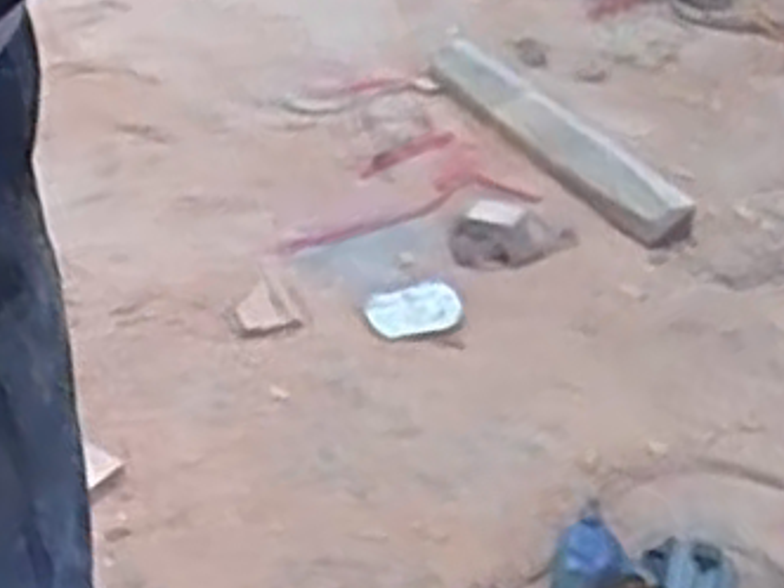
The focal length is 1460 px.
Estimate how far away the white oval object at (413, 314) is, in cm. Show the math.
Edges: (363, 319), (463, 304)
Physical span ~ 12.5 cm
Apparent span = sqrt((463 - 363)**2 + (319 - 304)**2) = 101 px
Distance = focal length * physical span / apparent span = 1460 * 12.5 / 101 = 180.7 cm
